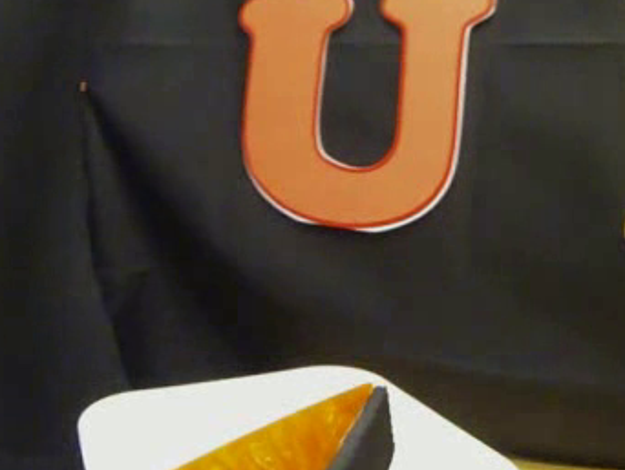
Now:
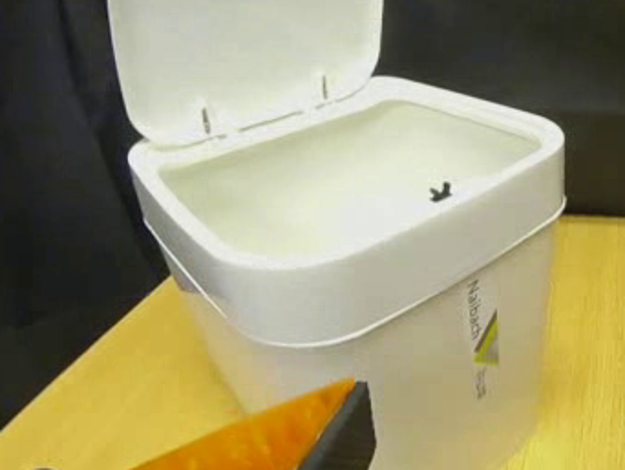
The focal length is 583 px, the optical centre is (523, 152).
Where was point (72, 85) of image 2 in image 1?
[92, 265]
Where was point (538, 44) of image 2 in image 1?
[555, 315]
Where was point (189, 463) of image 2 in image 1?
on the gripper
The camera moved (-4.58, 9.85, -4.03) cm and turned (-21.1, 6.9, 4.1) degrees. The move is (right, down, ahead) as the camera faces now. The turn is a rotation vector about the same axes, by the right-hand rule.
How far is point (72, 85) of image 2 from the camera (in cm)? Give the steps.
Match in image 1: (92, 265)
Lens distortion: too large to triangulate
Depth ~ 61.7 cm
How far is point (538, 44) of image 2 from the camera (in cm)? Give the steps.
Match in image 1: (555, 315)
Lens distortion: too large to triangulate
Depth ~ 59.6 cm
